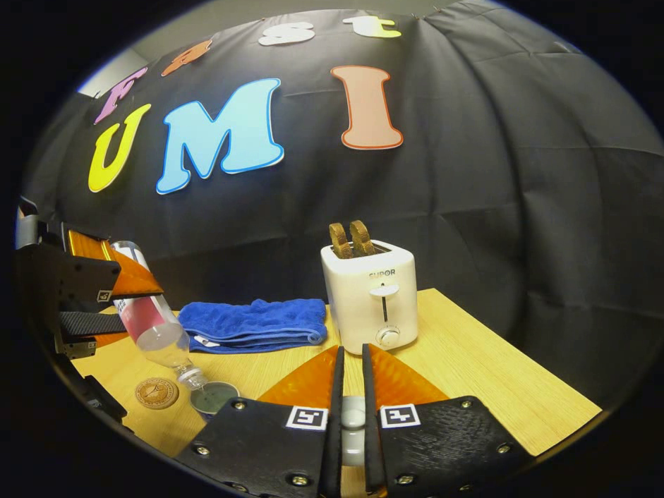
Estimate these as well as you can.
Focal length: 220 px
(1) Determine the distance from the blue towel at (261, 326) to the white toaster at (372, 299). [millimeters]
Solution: Roughly 232 mm.
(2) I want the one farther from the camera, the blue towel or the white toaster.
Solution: It's the blue towel.
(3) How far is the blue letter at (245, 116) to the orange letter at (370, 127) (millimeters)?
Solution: Roughly 307 mm.
